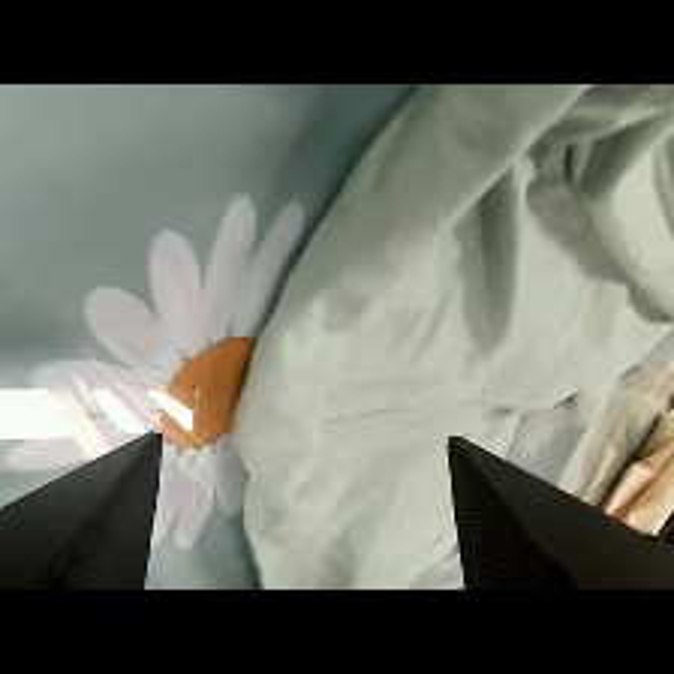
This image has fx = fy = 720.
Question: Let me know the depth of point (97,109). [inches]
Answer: It's roughly 5.7 in from the lens.

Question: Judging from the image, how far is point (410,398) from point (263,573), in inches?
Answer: About 3.6 in.

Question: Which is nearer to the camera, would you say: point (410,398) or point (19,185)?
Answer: I'd say point (19,185).

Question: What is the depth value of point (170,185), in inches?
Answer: 6.5 in or so.

